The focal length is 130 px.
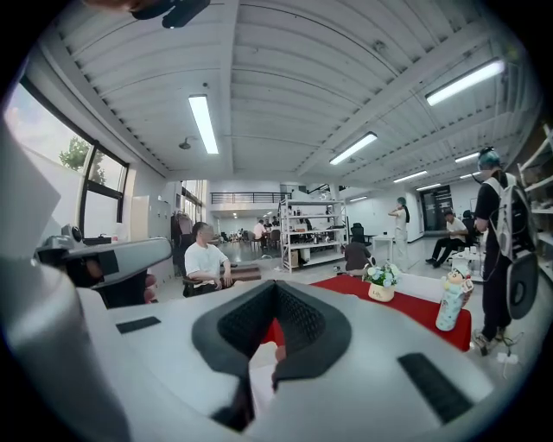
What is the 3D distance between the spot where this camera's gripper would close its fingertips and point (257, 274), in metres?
3.087

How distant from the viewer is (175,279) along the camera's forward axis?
2.314 meters

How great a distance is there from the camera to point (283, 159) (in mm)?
3148

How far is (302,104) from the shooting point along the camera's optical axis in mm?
1492

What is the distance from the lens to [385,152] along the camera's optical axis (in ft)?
8.492

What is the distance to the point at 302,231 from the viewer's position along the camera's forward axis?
333.2cm

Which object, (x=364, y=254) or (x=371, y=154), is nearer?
(x=364, y=254)

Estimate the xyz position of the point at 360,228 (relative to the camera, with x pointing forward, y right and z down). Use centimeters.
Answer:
(416.5, 294.8, 38.0)

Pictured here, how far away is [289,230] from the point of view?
11.526ft

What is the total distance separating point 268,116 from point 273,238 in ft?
12.940

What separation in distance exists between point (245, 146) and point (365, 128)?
2404 mm

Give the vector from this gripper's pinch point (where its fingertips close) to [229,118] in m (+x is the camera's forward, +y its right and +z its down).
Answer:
(1.378, -0.662, -1.425)

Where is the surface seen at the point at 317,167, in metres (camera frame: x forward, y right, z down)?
(3.720, 1.207, -1.514)

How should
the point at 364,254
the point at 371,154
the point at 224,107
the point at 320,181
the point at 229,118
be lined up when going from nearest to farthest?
the point at 224,107, the point at 229,118, the point at 364,254, the point at 371,154, the point at 320,181

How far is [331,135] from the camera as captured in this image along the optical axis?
2.190 metres

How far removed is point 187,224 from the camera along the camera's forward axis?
12.013ft

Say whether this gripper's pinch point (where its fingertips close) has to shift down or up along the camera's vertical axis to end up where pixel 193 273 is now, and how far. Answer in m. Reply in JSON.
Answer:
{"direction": "down", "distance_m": 0.504}

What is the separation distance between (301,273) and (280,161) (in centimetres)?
289.4

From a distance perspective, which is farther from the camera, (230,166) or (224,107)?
(230,166)

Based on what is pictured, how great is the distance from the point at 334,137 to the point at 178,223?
4294mm

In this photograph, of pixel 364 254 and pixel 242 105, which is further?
pixel 364 254

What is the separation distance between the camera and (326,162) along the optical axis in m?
3.379

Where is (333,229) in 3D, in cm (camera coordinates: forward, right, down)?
(365.9, 163.2, 34.1)

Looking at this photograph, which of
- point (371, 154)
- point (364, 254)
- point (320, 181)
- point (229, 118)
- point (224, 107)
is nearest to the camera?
point (224, 107)

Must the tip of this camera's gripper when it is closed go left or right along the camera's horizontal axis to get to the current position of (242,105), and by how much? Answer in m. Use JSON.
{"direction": "left", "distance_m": 0.490}

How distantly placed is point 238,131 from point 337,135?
1794 millimetres

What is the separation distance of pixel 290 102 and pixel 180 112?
1.606 meters
